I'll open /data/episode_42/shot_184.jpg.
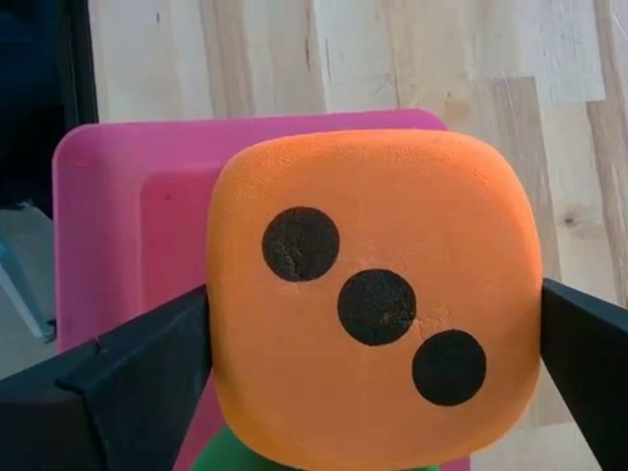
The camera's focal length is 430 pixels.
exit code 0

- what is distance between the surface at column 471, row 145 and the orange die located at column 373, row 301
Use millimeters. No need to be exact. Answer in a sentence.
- Going straight from the surface at column 471, row 145 to the orange die located at column 373, row 301 covers 39 millimeters.
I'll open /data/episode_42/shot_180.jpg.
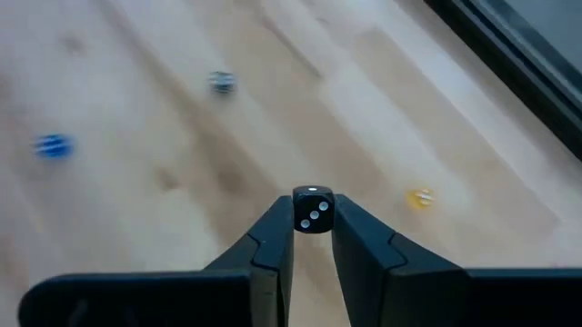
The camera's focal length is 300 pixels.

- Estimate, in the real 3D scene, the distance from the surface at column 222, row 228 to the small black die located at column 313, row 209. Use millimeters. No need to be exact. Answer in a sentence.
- The distance separating the surface at column 222, row 228 and the small black die located at column 313, row 209 is roughly 132 millimeters.
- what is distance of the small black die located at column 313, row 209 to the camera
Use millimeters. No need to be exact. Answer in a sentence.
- In camera coordinates, the small black die located at column 313, row 209 has a depth of 103 millimeters.
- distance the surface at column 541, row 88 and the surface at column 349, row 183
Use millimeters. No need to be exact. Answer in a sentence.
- A string stretched from the surface at column 541, row 88 to the surface at column 349, row 183 would measure 177 millimeters.
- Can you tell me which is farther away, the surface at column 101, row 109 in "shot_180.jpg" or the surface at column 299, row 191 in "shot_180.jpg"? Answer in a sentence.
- Comparing how far the surface at column 101, row 109 in "shot_180.jpg" and the surface at column 299, row 191 in "shot_180.jpg" are from the camera, the farther is the surface at column 101, row 109 in "shot_180.jpg".
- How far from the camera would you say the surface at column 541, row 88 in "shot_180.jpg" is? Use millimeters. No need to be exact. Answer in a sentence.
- The distance from the camera to the surface at column 541, row 88 in "shot_180.jpg" comes out to 239 millimeters.
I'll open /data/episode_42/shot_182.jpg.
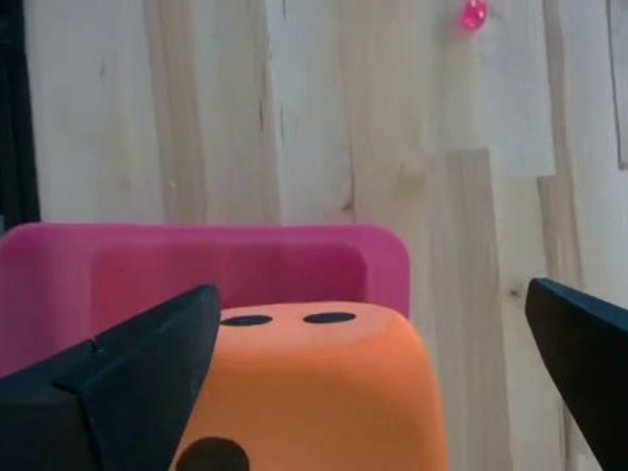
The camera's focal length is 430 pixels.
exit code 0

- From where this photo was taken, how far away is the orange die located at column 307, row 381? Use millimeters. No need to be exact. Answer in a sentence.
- As far as I can tell, the orange die located at column 307, row 381 is 104 millimeters from the camera.
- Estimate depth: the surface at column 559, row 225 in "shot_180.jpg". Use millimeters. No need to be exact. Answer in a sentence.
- The photo places the surface at column 559, row 225 in "shot_180.jpg" at a depth of 231 millimeters.
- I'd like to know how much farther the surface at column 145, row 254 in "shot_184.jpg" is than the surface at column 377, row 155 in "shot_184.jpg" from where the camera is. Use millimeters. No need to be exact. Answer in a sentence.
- The surface at column 145, row 254 in "shot_184.jpg" is more remote from the camera than the surface at column 377, row 155 in "shot_184.jpg" by 180 millimeters.
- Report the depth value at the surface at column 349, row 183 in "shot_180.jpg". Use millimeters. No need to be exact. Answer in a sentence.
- The distance from the camera to the surface at column 349, row 183 in "shot_180.jpg" comes out to 230 millimeters.
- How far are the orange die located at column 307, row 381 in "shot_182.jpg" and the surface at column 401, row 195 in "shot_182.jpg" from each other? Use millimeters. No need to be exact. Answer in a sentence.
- A string stretched from the orange die located at column 307, row 381 in "shot_182.jpg" to the surface at column 401, row 195 in "shot_182.jpg" would measure 179 millimeters.
